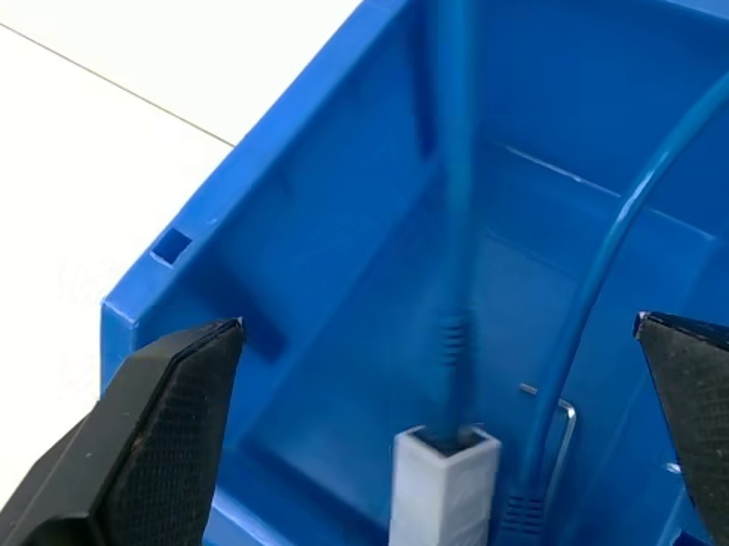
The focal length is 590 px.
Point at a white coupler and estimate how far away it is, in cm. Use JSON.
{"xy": [443, 509], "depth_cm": 14.7}
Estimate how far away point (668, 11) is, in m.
0.14
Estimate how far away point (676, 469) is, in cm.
11.2
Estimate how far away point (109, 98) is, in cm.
27.7
